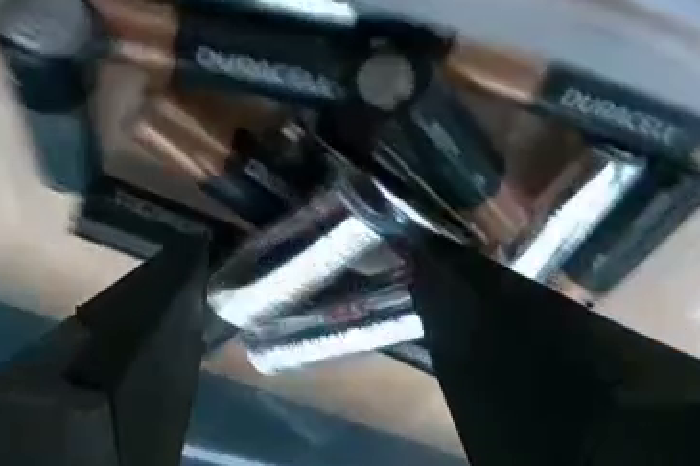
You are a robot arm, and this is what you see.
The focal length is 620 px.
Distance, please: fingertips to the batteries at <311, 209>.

approx 10 mm

